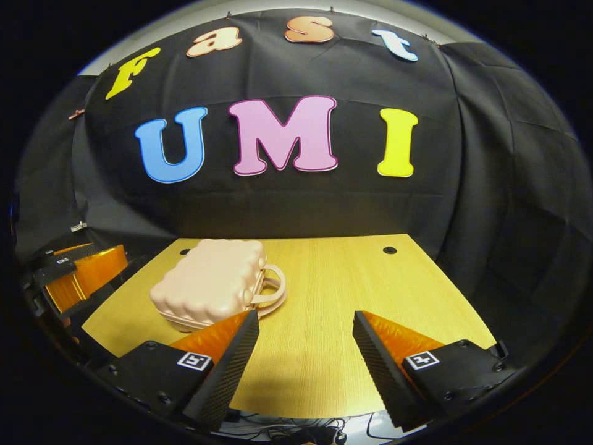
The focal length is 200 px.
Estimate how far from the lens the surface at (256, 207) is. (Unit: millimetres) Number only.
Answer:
759
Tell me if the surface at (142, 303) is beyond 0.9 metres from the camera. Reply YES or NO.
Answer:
NO
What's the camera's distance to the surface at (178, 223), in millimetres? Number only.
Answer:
791
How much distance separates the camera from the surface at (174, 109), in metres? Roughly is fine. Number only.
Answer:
0.52
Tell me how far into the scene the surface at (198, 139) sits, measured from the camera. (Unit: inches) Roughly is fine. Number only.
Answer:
23
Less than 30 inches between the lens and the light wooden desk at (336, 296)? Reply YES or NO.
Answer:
YES
